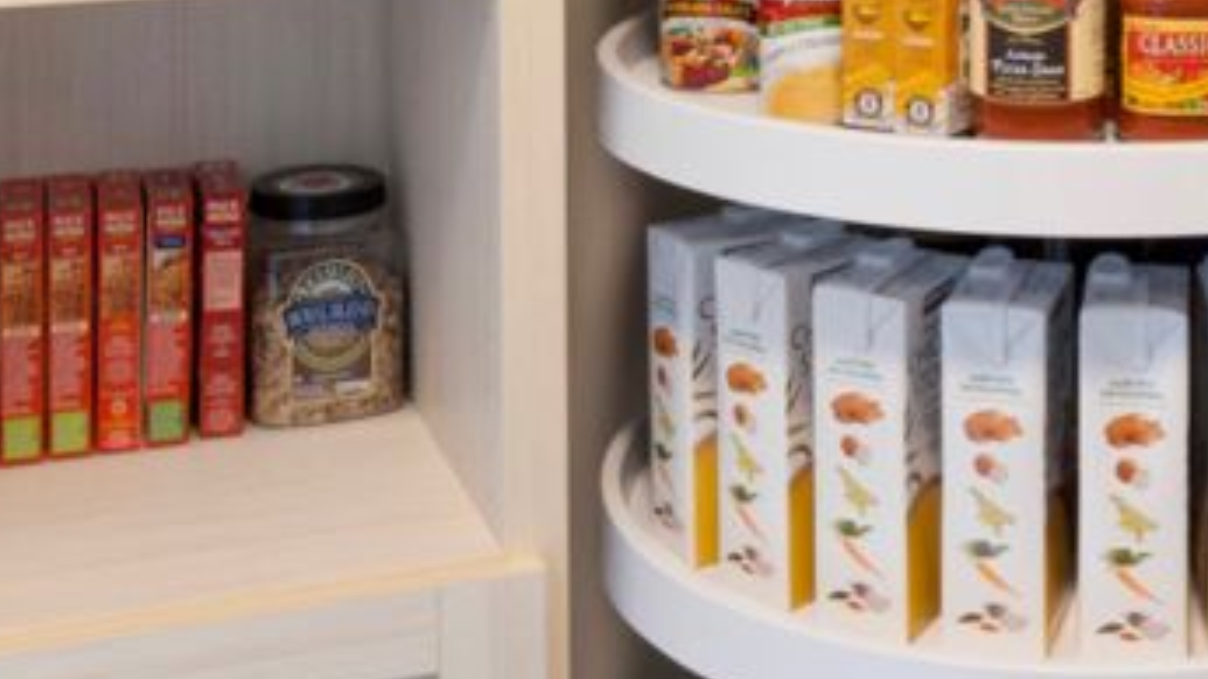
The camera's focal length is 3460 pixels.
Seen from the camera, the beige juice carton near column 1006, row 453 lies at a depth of 1.82 m.
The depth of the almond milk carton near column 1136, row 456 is 1.80 m.
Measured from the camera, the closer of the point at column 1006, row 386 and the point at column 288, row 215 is the point at column 1006, row 386.
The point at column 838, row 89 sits 1.89 m from the camera.
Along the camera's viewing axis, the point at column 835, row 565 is 1.88 m out.
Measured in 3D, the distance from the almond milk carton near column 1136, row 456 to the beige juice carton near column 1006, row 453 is 0.07 m.
